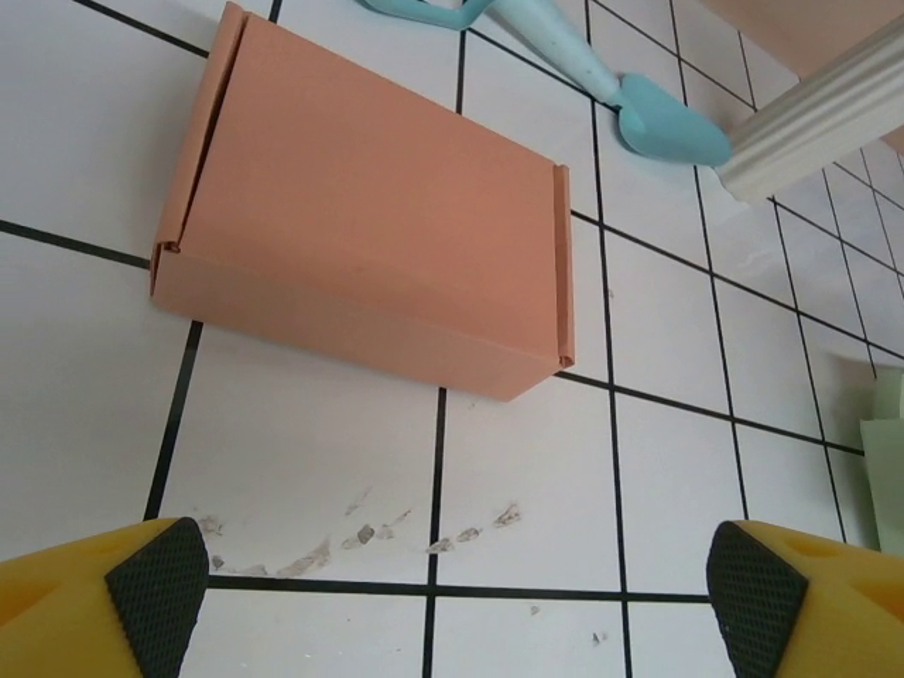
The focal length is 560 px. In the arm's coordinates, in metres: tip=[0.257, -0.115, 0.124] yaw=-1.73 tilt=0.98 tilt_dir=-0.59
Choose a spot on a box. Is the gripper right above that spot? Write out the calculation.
Box: pixel (349, 222)
Spot straight below the gripper: (272, 559)
Gap right in the picture ≈ 0.001 m
Gap up in the picture ≈ 0.107 m
Picture right, in the arm's axes = (cos(yaw), sin(yaw)) = (cos(-1.73), sin(-1.73)) = (-0.159, -0.987)
Picture up, in the arm's axes = (-sin(yaw), cos(yaw)) = (0.987, -0.159)
Move = gap right × picture right + gap up × picture up = 0.001 × (-0.159, -0.987) + 0.107 × (0.987, -0.159) = (0.105, -0.018) m
New position = tip + move = (0.257, -0.115) + (0.105, -0.018) = (0.362, -0.133) m
Distance to move = √(0.105² + (-0.018)²) = 0.107 m
Lined up (within 0.02 m)? 0.107 ≥ 0.02, so no
